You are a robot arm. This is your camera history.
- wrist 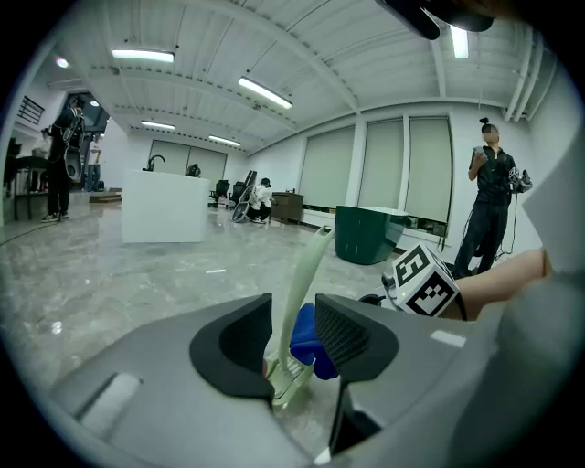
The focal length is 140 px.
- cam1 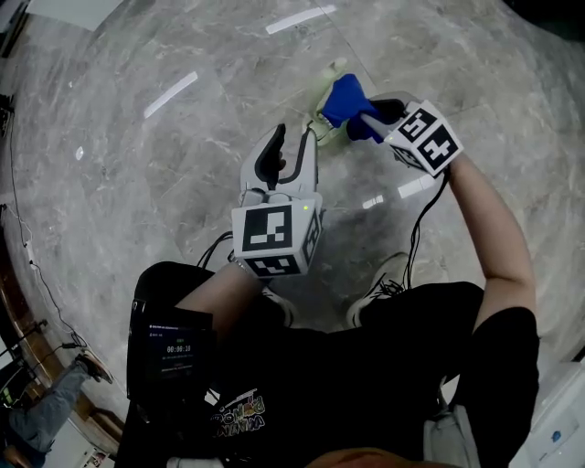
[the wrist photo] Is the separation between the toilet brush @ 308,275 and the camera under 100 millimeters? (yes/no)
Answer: No.
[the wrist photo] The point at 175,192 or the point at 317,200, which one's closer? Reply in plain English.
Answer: Comparing how far the point at 317,200 and the point at 175,192 are from the camera, the nearer is the point at 175,192.
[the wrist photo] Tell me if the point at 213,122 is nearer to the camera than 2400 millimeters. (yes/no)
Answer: No.
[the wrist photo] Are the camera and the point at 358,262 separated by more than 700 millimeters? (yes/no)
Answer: Yes.
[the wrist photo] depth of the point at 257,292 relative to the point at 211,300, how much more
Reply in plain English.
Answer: The offset in depth of the point at 257,292 relative to the point at 211,300 is 128 millimeters.
